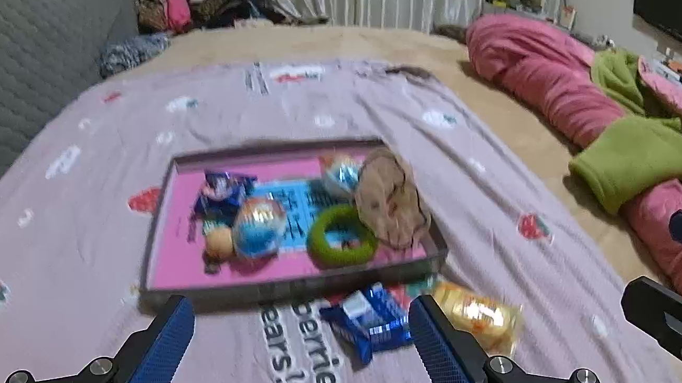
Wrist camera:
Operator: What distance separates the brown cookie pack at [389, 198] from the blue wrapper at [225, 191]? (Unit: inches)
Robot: 7.3 in
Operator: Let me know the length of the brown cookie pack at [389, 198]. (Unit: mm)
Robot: 108 mm
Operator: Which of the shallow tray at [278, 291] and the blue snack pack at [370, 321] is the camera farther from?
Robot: the shallow tray
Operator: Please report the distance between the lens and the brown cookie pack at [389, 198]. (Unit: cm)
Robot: 33.2 cm
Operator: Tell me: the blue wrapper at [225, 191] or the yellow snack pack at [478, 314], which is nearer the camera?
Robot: the yellow snack pack
